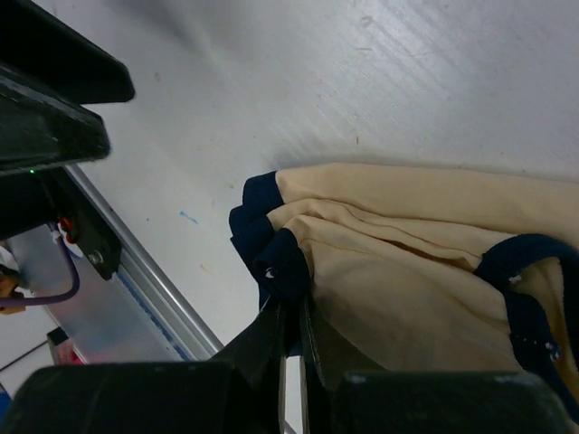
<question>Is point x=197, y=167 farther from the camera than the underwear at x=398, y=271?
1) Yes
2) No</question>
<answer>1) Yes</answer>
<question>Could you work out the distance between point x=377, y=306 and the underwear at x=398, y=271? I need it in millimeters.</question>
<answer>17 millimeters</answer>
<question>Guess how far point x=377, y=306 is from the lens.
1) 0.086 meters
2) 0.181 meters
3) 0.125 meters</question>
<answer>3) 0.125 meters</answer>
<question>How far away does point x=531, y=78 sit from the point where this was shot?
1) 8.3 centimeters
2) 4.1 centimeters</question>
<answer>1) 8.3 centimeters</answer>
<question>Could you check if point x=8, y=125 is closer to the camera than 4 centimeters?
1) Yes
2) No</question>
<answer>2) No</answer>
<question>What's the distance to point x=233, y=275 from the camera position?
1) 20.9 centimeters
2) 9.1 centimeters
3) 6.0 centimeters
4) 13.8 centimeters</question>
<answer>1) 20.9 centimeters</answer>
